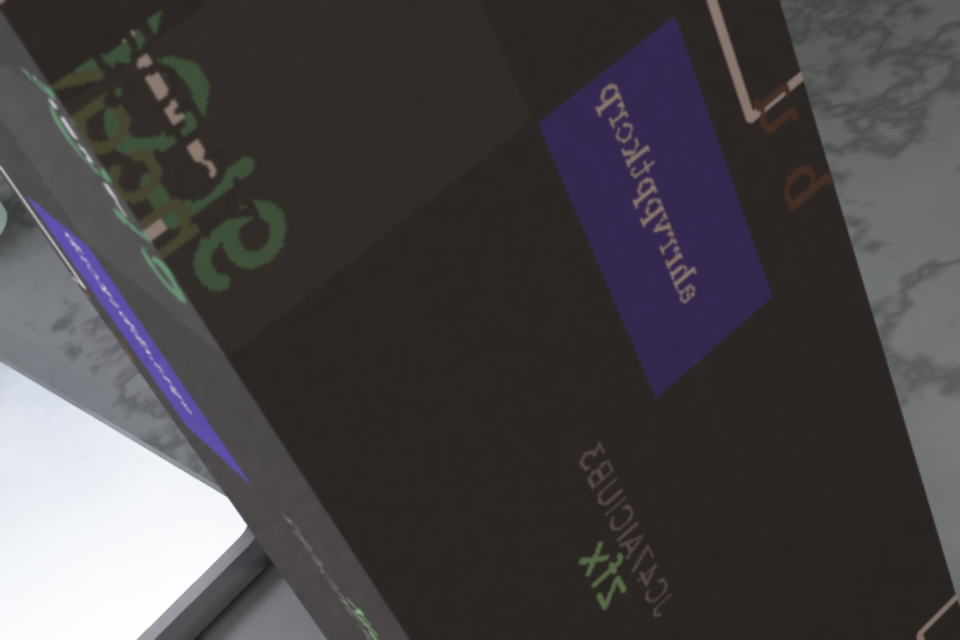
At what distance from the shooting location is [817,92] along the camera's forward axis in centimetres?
42.4

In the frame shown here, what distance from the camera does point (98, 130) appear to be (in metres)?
0.14

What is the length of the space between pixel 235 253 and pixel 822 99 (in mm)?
294

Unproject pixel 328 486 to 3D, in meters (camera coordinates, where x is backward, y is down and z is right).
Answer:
(-0.171, 0.018, -0.016)

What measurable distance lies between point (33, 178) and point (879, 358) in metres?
0.11

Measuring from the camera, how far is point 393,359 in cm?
17.0

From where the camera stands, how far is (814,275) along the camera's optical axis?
0.669 feet

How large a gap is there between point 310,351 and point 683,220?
0.163ft

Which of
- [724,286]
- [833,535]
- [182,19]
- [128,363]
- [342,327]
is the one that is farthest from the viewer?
[128,363]

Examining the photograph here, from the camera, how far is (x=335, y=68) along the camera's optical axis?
6.03 inches

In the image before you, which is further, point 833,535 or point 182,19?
point 833,535

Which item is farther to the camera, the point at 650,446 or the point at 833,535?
the point at 833,535

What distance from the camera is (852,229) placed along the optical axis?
37.8cm

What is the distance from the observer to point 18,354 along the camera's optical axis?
0.47m

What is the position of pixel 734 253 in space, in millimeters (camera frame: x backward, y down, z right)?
(-194, -8, 31)

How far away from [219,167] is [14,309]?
14.39 inches

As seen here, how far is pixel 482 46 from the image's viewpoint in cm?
16.2

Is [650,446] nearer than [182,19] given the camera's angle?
No

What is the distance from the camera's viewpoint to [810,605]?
229 mm

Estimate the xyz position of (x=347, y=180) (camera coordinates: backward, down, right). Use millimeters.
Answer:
(-158, -14, -13)

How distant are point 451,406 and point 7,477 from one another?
263 mm

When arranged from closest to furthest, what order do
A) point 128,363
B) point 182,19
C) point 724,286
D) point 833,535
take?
point 182,19 < point 724,286 < point 833,535 < point 128,363

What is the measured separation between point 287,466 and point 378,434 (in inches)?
0.41
